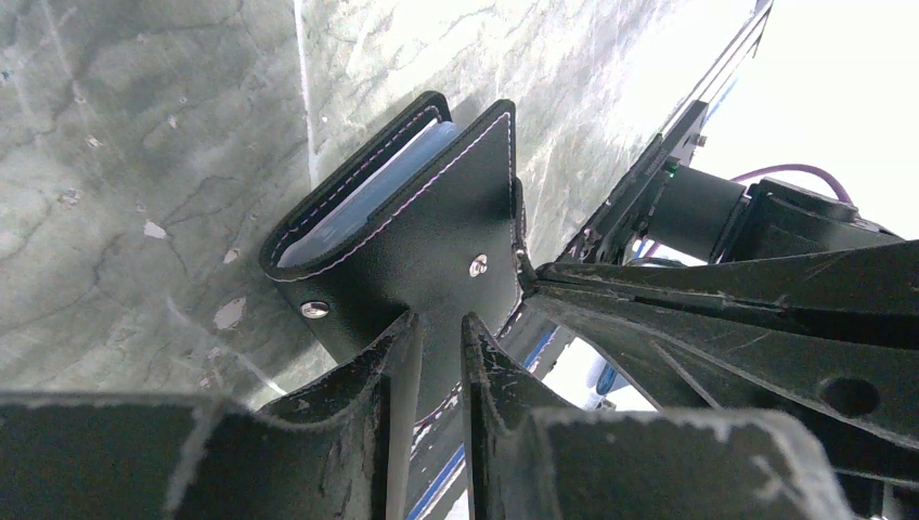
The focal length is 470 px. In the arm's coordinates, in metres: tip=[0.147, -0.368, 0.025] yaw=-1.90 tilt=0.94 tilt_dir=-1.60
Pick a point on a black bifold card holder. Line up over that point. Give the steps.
Black bifold card holder: at (400, 238)
Spot straight below the gripper: (430, 313)
Offset right in the image ≈ -0.013 m
Offset up in the image ≈ 0.037 m
Image right, in the arm's axes = (cos(yaw), sin(yaw)) = (cos(-1.90), sin(-1.90)) = (-0.323, -0.946)
Image up, in the arm's axes = (-sin(yaw), cos(yaw)) = (0.946, -0.323)
Move = offset right × image right + offset up × image up = -0.013 × (-0.323, -0.946) + 0.037 × (0.946, -0.323) = (0.039, 0.000) m
Target = tip + move = (0.147, -0.368) + (0.039, 0.000) = (0.186, -0.368) m
Distance to move = √(0.039² + 0.000²) = 0.039 m
Lined up before the move (within 0.02 m)? 0.039 ≥ 0.02, so no
